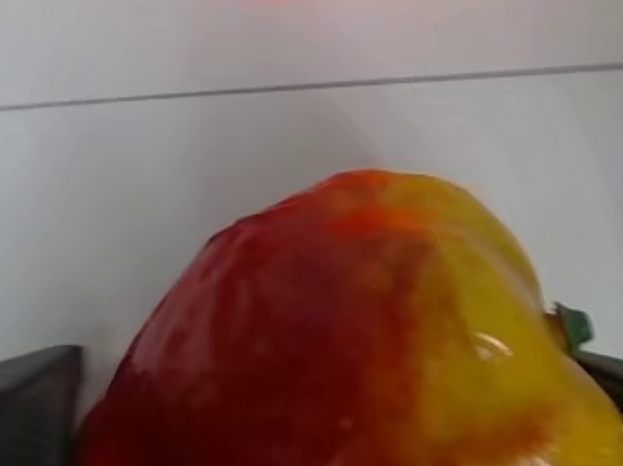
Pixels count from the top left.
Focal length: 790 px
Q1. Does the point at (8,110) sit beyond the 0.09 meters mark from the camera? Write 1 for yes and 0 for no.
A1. 1

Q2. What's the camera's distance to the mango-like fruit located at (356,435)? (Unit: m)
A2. 0.066 meters.

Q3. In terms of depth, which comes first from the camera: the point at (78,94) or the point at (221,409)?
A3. The point at (221,409).

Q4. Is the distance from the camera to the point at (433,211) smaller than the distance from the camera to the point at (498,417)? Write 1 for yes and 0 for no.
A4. 0

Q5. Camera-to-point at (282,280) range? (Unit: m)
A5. 0.076 meters.

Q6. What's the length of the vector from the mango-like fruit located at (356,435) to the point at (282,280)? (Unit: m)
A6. 0.017 meters.

